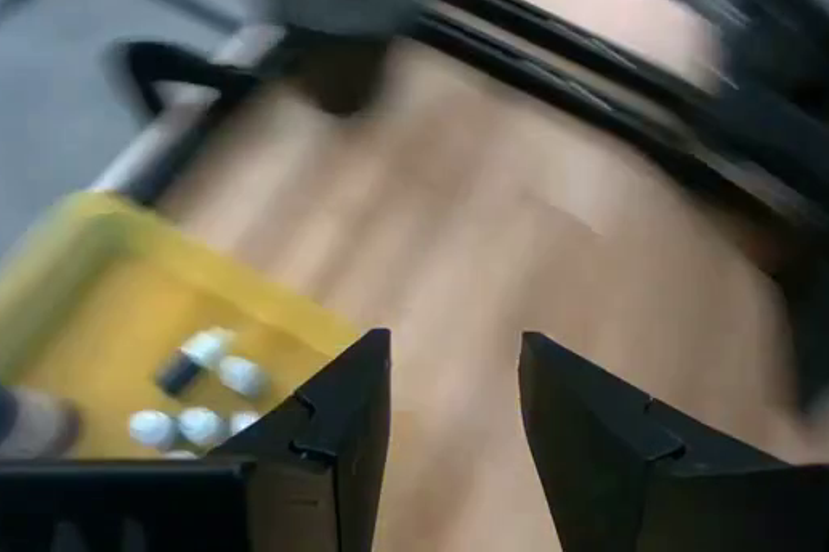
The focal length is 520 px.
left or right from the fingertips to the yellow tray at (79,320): Left
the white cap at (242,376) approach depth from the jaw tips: 167 mm
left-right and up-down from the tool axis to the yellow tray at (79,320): Left by 216 mm, down by 82 mm
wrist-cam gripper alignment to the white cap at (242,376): Left by 113 mm, down by 109 mm
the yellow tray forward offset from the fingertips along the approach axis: 186 mm
